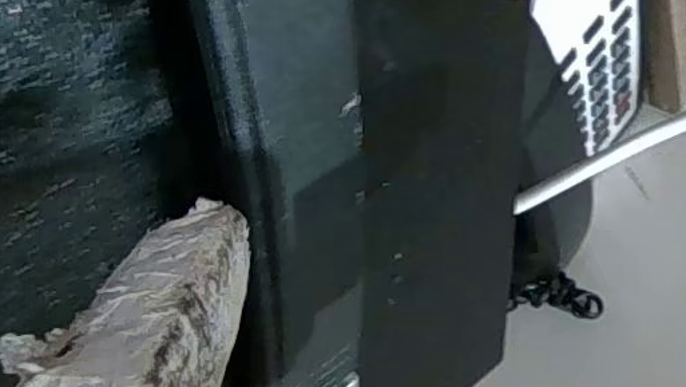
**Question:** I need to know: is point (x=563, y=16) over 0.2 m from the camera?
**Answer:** Yes.

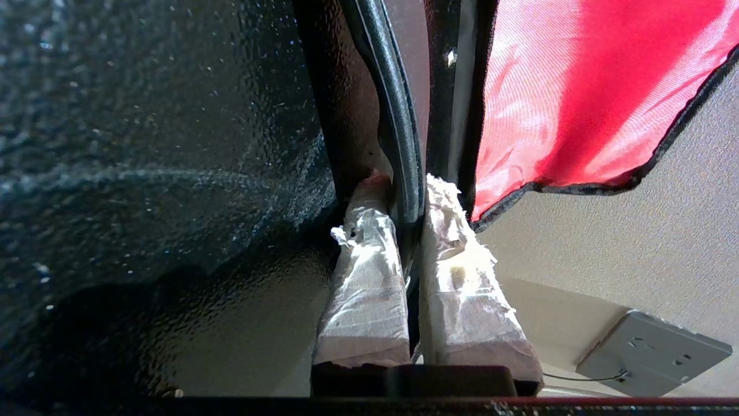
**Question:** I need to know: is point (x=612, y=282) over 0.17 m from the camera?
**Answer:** Yes.

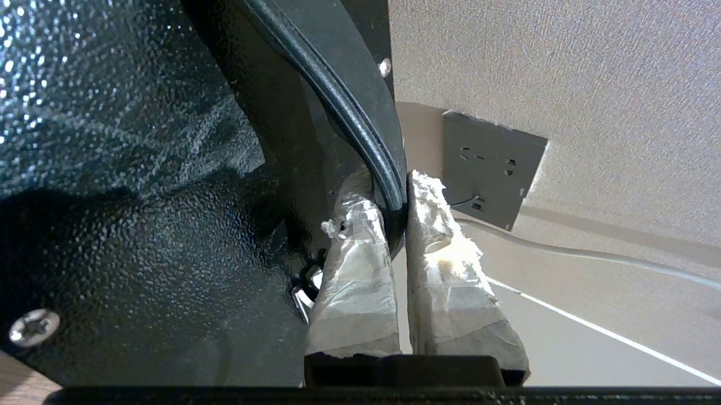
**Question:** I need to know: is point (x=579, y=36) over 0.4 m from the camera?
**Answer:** No.

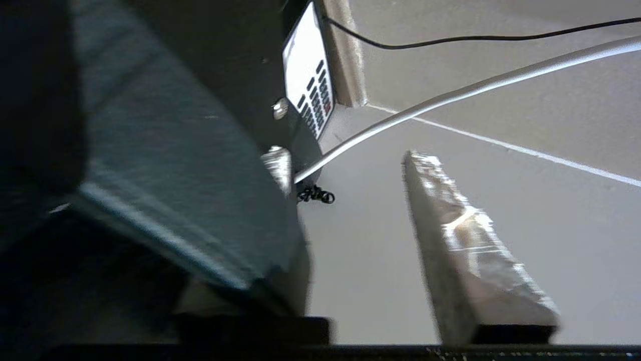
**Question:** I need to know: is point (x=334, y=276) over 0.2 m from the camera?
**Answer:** Yes.

